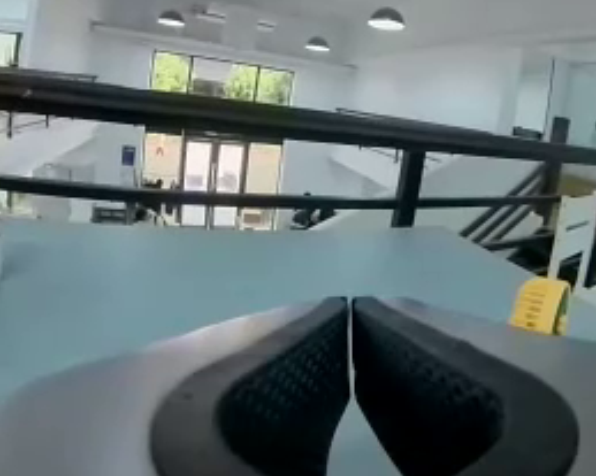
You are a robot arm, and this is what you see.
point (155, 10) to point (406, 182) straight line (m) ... 6.73
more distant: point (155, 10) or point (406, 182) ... point (155, 10)
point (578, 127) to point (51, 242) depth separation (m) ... 3.66
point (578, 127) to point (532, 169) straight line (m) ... 2.23
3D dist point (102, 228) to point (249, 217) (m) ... 7.68
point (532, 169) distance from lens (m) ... 3.26
